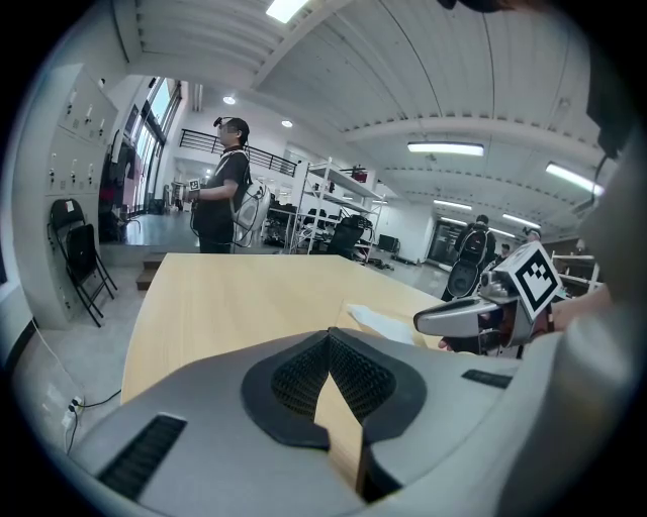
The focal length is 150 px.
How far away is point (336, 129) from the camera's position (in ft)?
7.90

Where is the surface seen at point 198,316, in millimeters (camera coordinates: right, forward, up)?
(-252, 243, -117)

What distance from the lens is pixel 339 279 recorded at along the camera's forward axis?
660 mm

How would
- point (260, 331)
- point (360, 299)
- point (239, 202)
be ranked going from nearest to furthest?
point (260, 331), point (360, 299), point (239, 202)

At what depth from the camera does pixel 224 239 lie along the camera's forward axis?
1027mm

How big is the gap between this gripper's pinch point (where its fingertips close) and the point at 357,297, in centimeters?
43.3

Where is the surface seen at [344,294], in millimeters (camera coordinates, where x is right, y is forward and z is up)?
(68, 522, -127)

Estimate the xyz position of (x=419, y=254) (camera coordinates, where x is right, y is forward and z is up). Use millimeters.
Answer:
(3608, 5309, 127)

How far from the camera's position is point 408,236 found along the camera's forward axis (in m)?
5.42

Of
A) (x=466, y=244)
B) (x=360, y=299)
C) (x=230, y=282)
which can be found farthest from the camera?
(x=466, y=244)

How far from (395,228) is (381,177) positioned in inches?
94.93

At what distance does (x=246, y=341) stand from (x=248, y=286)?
0.696 ft

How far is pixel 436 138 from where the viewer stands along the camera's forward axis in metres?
1.76

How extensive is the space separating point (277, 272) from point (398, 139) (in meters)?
3.20

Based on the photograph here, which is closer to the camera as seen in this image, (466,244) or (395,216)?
(466,244)

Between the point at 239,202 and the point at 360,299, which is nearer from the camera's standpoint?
the point at 360,299

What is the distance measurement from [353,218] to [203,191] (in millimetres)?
2036

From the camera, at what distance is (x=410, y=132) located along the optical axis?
191.8cm

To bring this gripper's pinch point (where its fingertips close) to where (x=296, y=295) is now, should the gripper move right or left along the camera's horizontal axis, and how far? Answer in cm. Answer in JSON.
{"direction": "left", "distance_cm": 9.2}

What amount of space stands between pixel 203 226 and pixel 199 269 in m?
0.72

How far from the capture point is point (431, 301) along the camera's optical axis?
1.978ft

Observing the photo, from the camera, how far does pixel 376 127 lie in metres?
2.01

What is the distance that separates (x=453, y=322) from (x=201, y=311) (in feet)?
1.41

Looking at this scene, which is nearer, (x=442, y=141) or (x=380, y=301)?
(x=380, y=301)

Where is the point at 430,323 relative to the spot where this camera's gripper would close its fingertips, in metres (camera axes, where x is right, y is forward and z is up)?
(0.128, 0.056, -0.031)

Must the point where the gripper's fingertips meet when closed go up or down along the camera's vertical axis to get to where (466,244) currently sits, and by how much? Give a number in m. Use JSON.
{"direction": "up", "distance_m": 0.214}

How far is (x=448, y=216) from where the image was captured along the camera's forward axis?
201.22 inches
